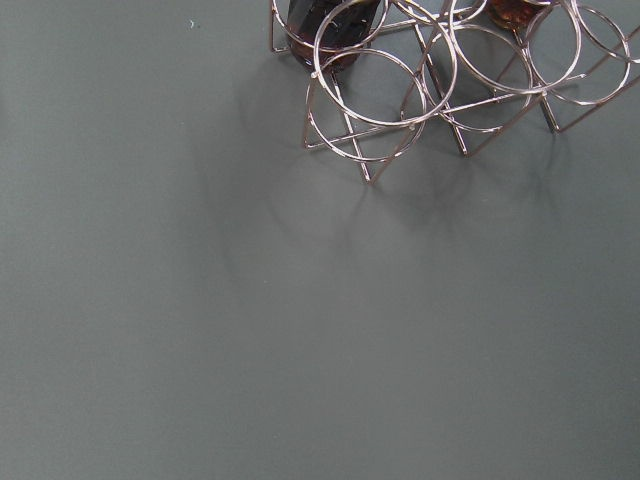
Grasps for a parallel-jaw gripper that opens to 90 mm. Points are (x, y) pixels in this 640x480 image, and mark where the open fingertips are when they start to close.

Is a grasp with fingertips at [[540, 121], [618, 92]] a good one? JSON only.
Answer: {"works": false, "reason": "blocked"}

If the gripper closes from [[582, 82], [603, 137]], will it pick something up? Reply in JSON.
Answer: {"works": true}

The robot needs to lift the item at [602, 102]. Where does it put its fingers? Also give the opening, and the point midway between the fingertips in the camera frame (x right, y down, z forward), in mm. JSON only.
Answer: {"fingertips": [[576, 97], [587, 130]], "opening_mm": 29, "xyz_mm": [212, -105, 377]}

